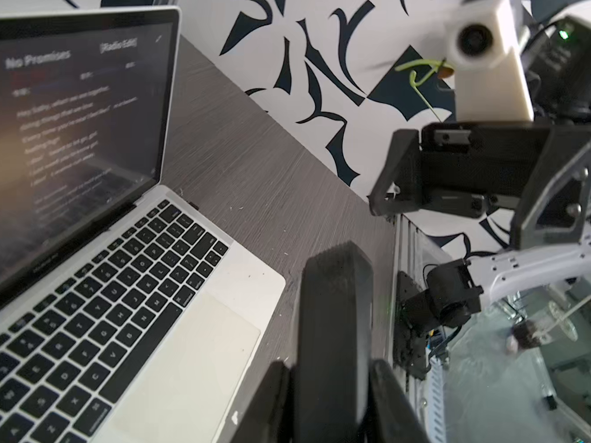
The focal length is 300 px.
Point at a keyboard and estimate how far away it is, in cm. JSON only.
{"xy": [2, 426], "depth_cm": 21.0}
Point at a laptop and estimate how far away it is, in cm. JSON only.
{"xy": [82, 310], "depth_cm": 27.4}
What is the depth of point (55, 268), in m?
0.278
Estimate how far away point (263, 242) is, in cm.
46.6
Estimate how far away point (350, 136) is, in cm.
75.6
